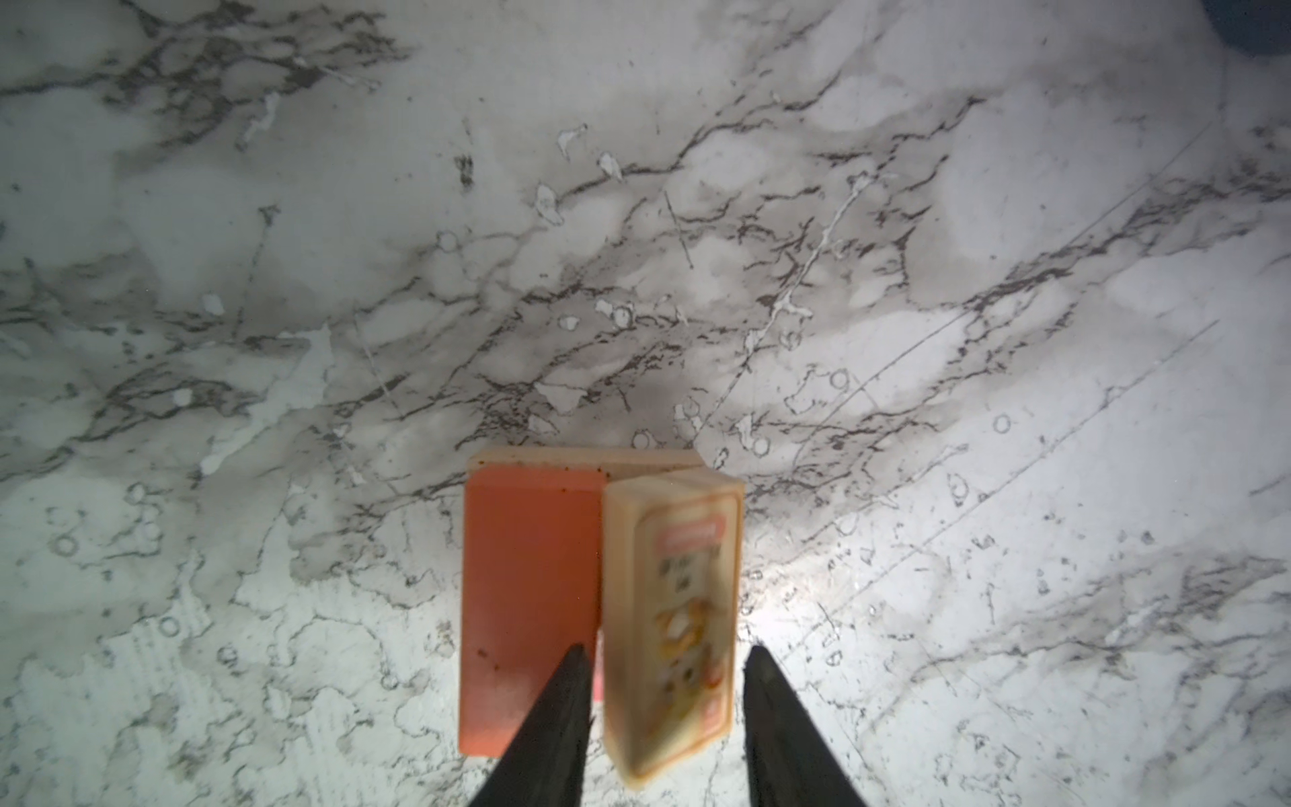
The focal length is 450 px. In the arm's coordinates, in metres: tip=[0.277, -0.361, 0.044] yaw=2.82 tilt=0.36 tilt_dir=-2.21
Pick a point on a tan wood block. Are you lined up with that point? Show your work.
Tan wood block: at (670, 616)
Spot straight below the gripper: (660, 675)
Offset right in the picture ≈ 0.002 m
Offset up in the picture ≈ 0.011 m
Picture right, in the arm's axes = (cos(yaw), sin(yaw)) = (cos(2.82), sin(2.82)) = (-0.949, 0.316)
Picture up, in the arm's axes = (-sin(yaw), cos(yaw)) = (-0.316, -0.949)
Move = offset right · picture right + offset up · picture up = 0.002 · (-0.949, 0.316) + 0.011 · (-0.316, -0.949) = (-0.005, -0.010) m
Target = tip + move = (0.277, -0.361) + (-0.005, -0.010) = (0.272, -0.371) m
Length of the move = √((-0.005)² + (-0.010)²) = 0.011 m
Lined up (within 0.02 m)? 0.011 < 0.02, so yes
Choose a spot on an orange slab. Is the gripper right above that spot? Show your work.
Orange slab: at (531, 601)
Spot straight below the gripper: (660, 675)
Offset right in the picture ≈ -0.028 m
Offset up in the picture ≈ 0.012 m
Picture right, in the arm's axes = (cos(yaw), sin(yaw)) = (cos(2.82), sin(2.82)) = (-0.949, 0.316)
Picture up, in the arm's axes = (-sin(yaw), cos(yaw)) = (-0.316, -0.949)
Move = offset right · picture right + offset up · picture up = -0.028 · (-0.949, 0.316) + 0.012 · (-0.316, -0.949) = (0.023, -0.020) m
Target = tip + move = (0.277, -0.361) + (0.023, -0.020) = (0.300, -0.381) m
Length of the move = √(0.023² + (-0.020)²) = 0.030 m
Lined up (within 0.02 m)? 0.030 ≥ 0.02, so no
